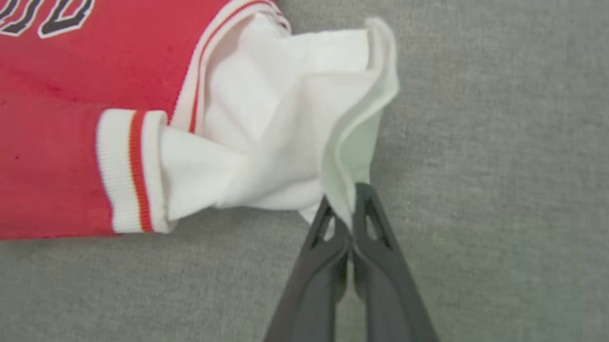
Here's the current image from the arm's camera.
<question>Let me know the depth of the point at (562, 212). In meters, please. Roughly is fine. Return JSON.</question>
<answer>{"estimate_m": 0.13}</answer>
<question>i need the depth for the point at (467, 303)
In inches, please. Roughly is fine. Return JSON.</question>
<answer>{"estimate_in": 5}</answer>
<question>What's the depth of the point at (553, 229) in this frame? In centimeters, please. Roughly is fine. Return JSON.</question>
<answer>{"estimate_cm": 12}</answer>
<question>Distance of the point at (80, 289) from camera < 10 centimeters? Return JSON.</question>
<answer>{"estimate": false}</answer>
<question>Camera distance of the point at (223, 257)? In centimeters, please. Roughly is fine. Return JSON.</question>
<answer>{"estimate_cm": 15}</answer>
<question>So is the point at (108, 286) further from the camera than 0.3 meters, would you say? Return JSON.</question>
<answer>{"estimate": false}</answer>
